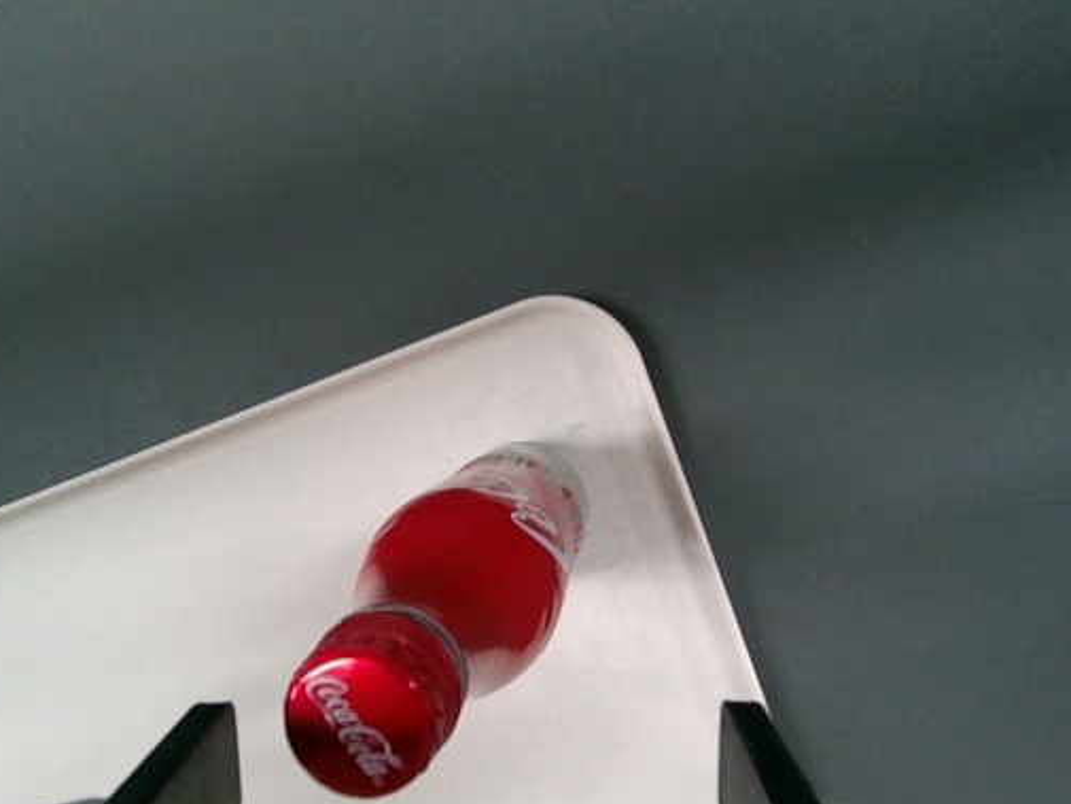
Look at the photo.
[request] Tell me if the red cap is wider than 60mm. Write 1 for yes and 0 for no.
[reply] 0
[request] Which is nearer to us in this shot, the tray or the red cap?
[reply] The red cap.
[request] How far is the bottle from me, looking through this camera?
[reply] 184mm.
